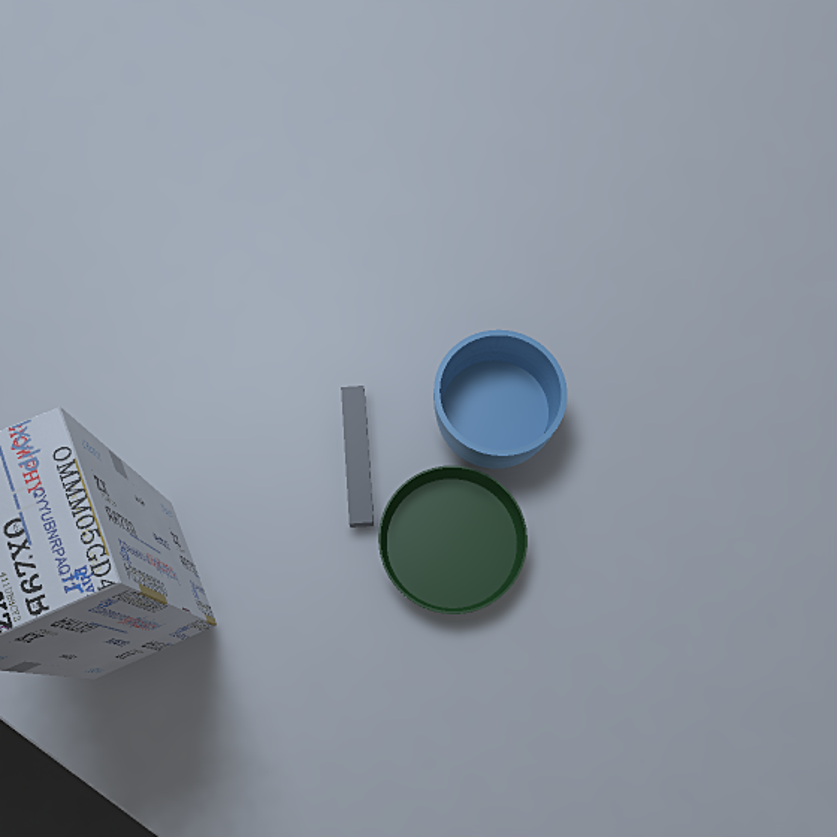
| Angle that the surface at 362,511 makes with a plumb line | 90° |
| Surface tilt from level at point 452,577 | 0° |
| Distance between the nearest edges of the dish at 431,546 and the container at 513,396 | 6 mm |
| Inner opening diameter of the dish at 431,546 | 96 mm |
